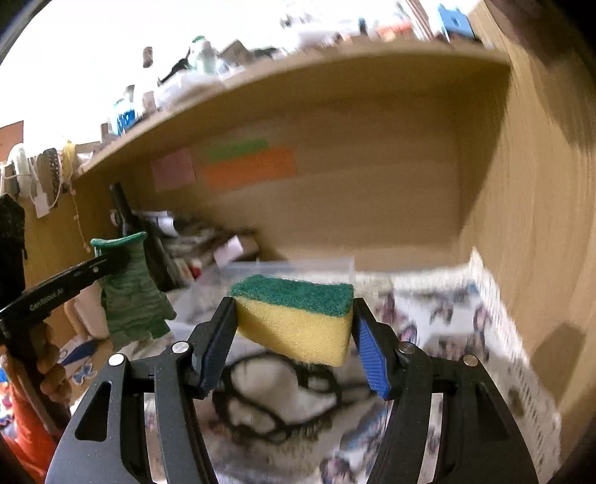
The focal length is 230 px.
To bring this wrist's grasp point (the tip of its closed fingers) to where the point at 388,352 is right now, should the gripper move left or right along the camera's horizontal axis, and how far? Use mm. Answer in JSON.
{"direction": "right", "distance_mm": 34}

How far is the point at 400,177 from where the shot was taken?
0.374 m

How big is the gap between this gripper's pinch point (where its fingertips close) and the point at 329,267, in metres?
0.224

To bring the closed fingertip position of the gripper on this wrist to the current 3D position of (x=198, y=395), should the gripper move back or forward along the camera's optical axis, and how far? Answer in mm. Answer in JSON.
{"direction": "back", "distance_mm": 69}

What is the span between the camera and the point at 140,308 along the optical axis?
0.553 feet

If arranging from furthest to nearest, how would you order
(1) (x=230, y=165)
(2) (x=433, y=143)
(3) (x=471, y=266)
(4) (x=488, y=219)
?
(1) (x=230, y=165) > (2) (x=433, y=143) > (3) (x=471, y=266) > (4) (x=488, y=219)

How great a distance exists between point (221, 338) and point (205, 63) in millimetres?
408

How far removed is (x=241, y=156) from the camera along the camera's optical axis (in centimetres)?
43.5

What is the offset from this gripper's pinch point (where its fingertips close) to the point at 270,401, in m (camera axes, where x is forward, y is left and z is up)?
(0.060, 0.023, -0.115)

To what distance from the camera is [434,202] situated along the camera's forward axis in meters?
0.371

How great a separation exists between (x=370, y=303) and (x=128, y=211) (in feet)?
1.553

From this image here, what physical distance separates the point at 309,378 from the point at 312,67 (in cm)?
30.8

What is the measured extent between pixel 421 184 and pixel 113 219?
674 millimetres

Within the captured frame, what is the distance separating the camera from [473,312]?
24.2cm

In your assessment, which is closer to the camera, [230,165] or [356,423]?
[356,423]

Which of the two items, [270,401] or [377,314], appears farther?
[377,314]

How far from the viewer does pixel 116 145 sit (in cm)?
24.8

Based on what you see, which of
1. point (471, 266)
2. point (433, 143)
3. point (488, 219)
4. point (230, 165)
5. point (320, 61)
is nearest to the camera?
point (320, 61)

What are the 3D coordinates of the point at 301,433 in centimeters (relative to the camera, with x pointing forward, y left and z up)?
(17.6, -0.9, -18.8)

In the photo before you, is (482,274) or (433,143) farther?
(433,143)

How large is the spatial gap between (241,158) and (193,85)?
256 mm

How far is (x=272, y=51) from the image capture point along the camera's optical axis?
18.2 cm

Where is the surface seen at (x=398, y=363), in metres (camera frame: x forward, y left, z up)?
(0.069, -0.038, -0.042)

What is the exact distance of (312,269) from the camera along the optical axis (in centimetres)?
35.8

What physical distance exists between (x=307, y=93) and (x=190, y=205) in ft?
1.251

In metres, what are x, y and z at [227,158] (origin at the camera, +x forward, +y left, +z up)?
(0.445, 0.137, 0.186)

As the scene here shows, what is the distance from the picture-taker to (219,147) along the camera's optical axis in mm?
437
